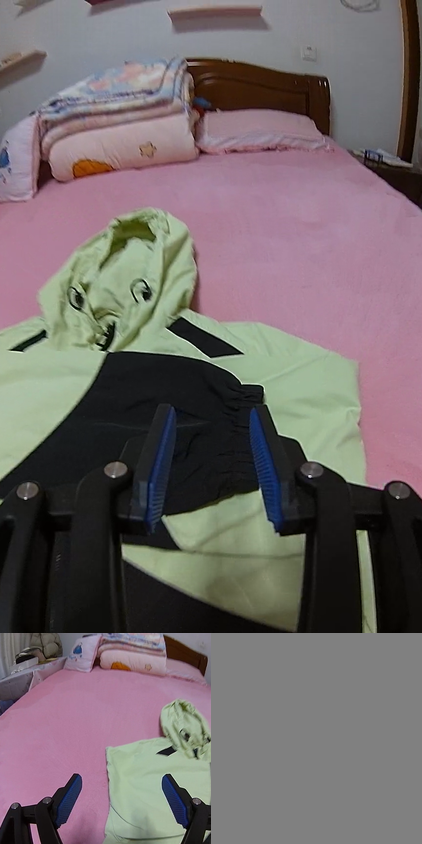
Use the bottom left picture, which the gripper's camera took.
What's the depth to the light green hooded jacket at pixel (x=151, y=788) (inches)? Estimated at 8.5 inches.
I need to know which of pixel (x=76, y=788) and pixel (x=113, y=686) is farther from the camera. Pixel (x=113, y=686) is farther.
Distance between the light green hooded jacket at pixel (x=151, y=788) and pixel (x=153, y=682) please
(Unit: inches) Straight line: 32.1 inches.
